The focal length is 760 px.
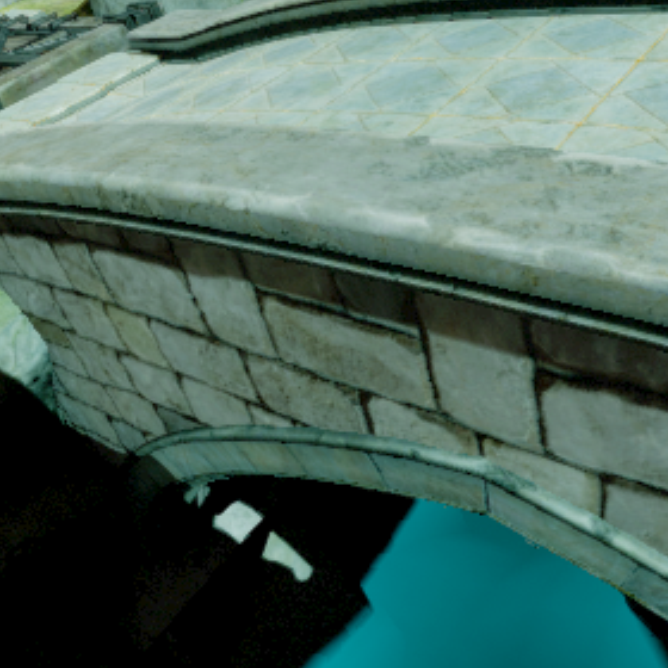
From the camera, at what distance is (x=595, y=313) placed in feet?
8.40

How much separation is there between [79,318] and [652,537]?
422 cm

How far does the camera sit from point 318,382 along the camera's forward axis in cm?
421

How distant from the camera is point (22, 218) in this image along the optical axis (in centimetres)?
527

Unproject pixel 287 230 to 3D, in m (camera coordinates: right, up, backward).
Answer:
(-0.18, 0.44, -3.23)

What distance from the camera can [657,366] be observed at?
2.63 m

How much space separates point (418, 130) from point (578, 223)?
193cm

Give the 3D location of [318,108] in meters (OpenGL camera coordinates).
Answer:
(-0.08, 1.49, -5.02)

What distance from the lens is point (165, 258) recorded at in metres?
4.41

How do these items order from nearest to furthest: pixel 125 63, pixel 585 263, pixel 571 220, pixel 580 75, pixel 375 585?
pixel 585 263, pixel 571 220, pixel 580 75, pixel 125 63, pixel 375 585

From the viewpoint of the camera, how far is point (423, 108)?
4517mm

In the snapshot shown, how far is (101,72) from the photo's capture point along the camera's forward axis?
8214 mm

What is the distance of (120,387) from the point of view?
243 inches

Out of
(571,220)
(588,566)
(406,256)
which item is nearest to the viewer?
(571,220)

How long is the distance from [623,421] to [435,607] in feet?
32.6

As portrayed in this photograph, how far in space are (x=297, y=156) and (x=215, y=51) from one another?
4736 millimetres

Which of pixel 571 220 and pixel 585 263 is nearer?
pixel 585 263

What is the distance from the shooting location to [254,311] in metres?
4.16

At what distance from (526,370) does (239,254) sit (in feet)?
5.22

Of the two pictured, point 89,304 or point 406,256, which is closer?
point 406,256

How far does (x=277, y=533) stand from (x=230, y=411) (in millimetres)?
5425

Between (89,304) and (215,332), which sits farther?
(89,304)

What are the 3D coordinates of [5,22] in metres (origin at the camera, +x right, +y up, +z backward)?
(-4.38, 4.23, -10.71)
